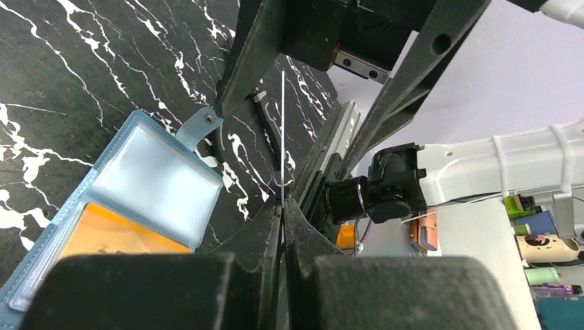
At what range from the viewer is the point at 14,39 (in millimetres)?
193

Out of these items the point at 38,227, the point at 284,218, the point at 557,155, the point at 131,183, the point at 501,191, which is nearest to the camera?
the point at 284,218

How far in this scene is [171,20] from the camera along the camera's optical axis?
1.003ft

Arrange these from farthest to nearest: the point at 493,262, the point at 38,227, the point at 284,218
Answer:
1. the point at 493,262
2. the point at 38,227
3. the point at 284,218

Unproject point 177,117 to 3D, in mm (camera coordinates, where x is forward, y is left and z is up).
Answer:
(281, 104, 48)

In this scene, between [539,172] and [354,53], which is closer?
[354,53]

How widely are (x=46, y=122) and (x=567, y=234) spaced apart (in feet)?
3.20

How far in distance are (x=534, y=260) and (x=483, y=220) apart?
43.9 cm

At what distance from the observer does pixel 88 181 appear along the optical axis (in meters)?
0.20

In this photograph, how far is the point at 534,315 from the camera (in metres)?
1.91

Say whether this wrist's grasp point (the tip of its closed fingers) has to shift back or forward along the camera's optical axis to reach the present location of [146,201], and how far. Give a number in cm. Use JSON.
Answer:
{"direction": "forward", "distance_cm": 7.0}

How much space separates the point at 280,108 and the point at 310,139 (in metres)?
0.08

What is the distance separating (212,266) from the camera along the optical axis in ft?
0.11

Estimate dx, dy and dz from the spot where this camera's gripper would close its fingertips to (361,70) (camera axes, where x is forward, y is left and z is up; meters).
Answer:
(0.056, -0.054, 0.085)

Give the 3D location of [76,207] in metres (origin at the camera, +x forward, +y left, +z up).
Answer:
(0.187, 0.133, -0.025)

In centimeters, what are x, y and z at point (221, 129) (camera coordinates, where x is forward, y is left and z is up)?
(30.7, 6.7, 4.0)

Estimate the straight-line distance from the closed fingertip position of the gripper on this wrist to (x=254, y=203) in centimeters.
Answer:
19.1

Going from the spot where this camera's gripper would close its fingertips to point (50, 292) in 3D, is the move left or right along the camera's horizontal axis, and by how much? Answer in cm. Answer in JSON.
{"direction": "left", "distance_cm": 2.3}

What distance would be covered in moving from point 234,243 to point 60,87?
0.20m

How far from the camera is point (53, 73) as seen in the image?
20.5 centimetres

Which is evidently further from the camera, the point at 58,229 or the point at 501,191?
the point at 501,191

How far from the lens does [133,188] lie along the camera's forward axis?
21.3 centimetres

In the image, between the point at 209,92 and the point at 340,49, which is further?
the point at 209,92

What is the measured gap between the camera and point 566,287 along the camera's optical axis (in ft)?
6.77

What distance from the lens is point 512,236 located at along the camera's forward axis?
7.786ft

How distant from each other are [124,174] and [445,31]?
212 mm

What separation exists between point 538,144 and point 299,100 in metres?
0.31
